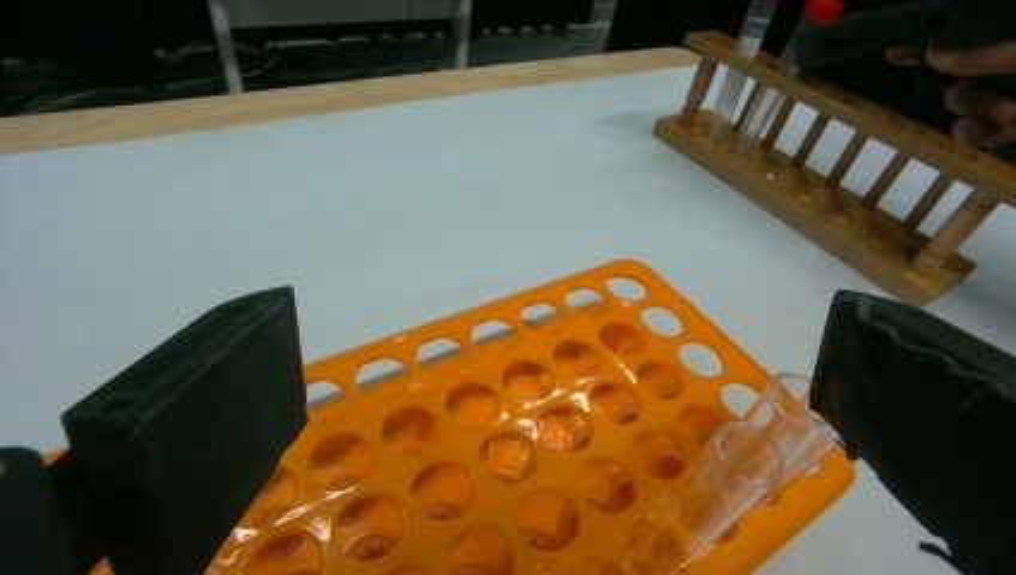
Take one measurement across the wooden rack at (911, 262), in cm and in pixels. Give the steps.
Real span ≈ 21.5 cm
Edge pixels: (683, 109), (968, 237)
Span in the image = sqrt((968 - 683)^2 + (237 - 109)^2) = 312 px
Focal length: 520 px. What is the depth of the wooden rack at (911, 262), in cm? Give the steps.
Depth = focal length * real span / span in the image = 520 * 21.5 / 312 = 35.8 cm
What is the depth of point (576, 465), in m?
0.163
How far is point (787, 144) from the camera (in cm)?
47.6
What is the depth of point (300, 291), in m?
0.269
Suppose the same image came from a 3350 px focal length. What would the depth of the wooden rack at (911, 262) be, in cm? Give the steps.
Depth = focal length * real span / span in the image = 3350 * 21.5 / 312 = 230.8 cm
